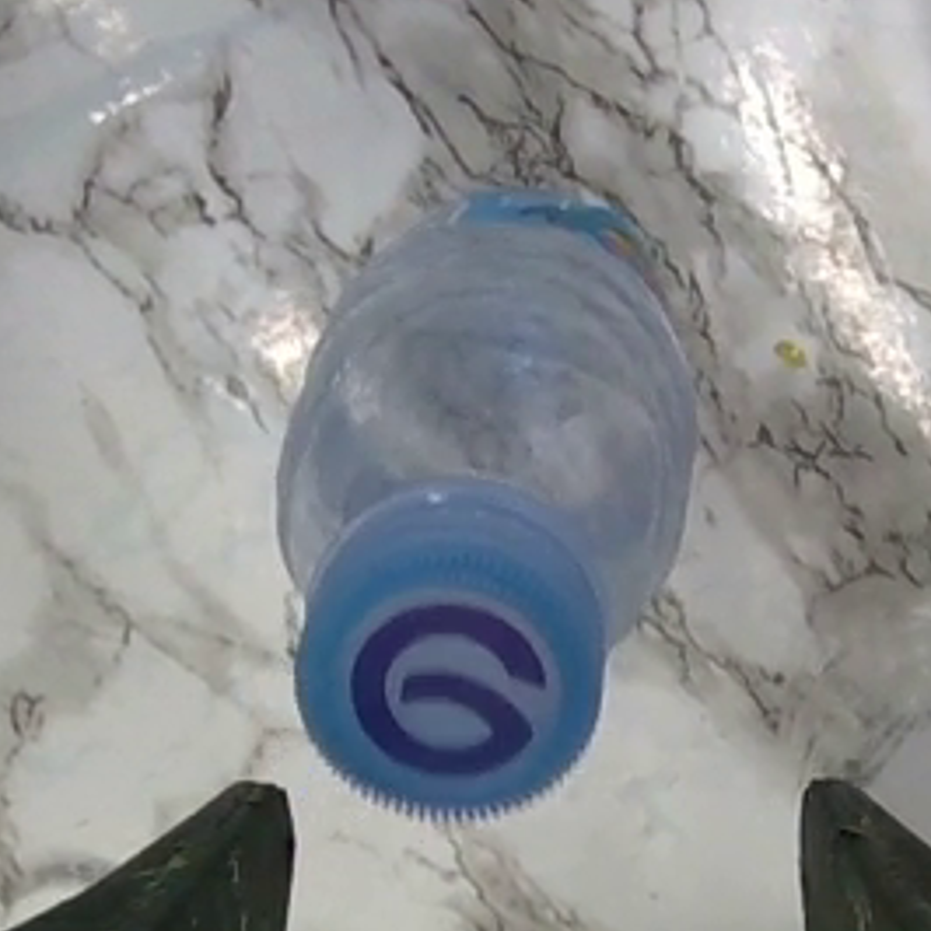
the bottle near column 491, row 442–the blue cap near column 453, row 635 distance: 4.0 centimetres
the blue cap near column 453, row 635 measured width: 3.0 centimetres
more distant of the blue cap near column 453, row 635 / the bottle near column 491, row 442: the bottle
